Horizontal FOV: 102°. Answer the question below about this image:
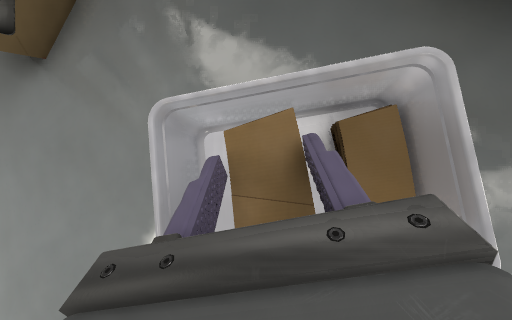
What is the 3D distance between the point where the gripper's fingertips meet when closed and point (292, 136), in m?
0.027

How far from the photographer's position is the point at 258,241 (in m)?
0.061

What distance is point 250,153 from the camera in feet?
0.523

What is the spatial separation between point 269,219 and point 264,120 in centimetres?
7.5

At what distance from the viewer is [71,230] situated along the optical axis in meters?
0.299

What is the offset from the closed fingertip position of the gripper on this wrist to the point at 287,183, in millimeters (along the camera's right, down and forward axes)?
(18, 19, -3)

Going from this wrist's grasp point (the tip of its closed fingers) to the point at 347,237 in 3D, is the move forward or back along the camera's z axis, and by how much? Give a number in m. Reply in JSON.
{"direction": "back", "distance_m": 0.098}

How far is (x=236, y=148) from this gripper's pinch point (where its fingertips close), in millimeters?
23

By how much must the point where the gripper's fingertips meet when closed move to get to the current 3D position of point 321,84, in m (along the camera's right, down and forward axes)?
(0.054, -0.065, 0.033)

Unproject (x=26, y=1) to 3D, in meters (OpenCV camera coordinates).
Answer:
(-0.317, -0.219, 0.287)

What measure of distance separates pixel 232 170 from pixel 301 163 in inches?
2.05

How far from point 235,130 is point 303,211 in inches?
3.16

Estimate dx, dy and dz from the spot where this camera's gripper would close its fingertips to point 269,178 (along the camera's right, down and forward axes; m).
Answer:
(0.005, 0.016, 0.000)

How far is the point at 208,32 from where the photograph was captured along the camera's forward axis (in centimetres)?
28.8

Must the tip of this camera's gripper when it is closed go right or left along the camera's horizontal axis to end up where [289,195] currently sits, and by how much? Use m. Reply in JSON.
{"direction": "right", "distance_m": 0.019}

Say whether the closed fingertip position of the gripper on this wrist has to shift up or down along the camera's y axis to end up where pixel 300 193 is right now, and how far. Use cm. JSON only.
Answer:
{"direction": "down", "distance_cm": 2.6}

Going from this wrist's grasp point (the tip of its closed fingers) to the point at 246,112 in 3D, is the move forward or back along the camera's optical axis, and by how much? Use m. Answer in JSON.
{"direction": "forward", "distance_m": 0.083}

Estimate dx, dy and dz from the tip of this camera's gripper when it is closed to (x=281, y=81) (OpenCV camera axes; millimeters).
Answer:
(17, -64, 23)

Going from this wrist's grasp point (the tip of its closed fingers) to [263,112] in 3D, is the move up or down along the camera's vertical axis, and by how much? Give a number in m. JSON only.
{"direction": "up", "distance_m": 0.053}

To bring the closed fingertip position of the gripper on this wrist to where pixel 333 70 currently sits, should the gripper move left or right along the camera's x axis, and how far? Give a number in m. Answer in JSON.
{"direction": "right", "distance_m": 0.058}
